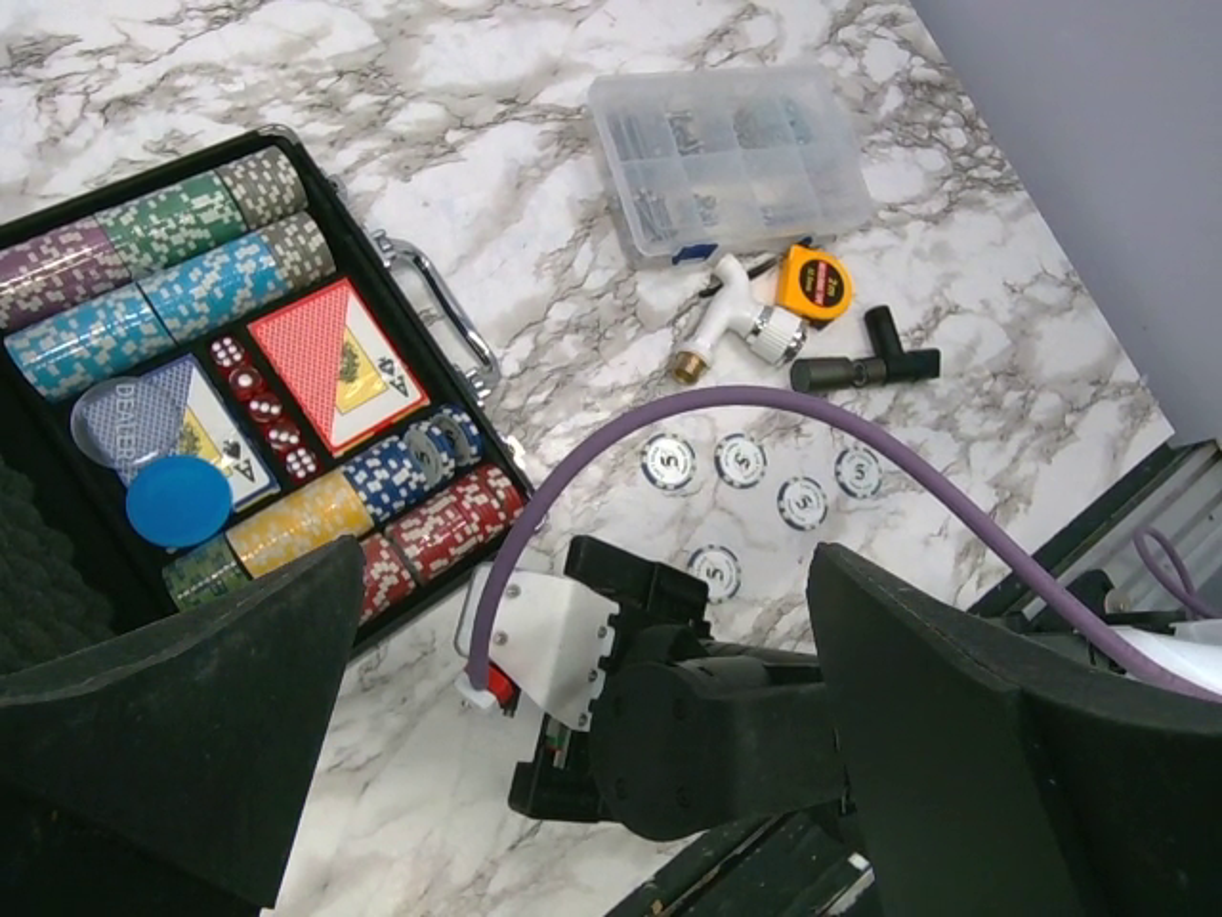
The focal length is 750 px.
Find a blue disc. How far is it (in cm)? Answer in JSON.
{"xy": [180, 497], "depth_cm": 39.5}
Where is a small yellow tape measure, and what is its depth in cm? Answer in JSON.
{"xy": [816, 285], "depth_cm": 57.3}
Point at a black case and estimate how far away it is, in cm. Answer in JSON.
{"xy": [79, 495], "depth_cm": 37.4}
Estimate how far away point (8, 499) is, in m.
0.34
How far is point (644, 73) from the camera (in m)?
0.59
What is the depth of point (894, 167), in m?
0.65
